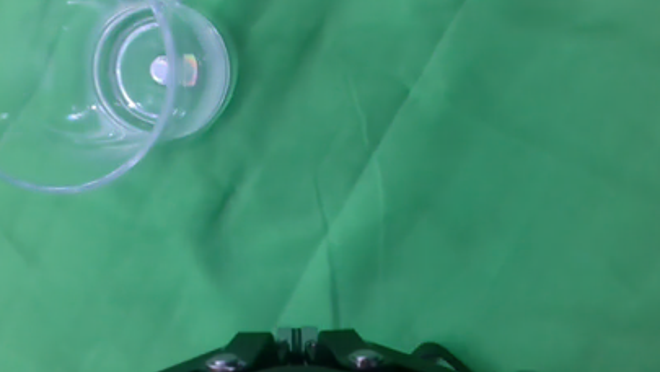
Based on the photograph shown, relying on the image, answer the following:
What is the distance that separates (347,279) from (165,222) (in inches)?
4.10

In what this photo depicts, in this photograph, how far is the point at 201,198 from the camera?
398 mm

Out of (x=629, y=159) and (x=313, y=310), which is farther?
(x=313, y=310)

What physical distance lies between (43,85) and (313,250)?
0.561ft

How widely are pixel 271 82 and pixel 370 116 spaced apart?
0.06 m

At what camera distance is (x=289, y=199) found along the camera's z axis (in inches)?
15.51

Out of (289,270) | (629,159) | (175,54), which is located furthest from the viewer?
(289,270)

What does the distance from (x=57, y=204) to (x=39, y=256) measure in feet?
0.10

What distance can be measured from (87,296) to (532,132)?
0.26 meters

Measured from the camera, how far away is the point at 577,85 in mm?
369

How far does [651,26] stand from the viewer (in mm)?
360

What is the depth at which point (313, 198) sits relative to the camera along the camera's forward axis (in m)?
0.39

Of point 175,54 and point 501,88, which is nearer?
point 175,54

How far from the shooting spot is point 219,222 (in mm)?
399

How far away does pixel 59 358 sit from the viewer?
42.0 cm

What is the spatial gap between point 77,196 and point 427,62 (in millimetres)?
204

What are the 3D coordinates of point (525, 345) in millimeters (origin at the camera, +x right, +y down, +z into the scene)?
(101, 82, 393)

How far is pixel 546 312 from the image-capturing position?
389 mm

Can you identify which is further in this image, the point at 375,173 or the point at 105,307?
the point at 105,307

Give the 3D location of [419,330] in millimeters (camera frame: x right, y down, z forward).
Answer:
(47, 76, 398)

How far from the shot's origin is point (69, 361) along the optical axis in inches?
16.52

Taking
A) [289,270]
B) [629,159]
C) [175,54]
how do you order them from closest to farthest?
[175,54] < [629,159] < [289,270]

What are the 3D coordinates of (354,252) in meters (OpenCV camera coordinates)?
(0.013, 0.035, 0.394)
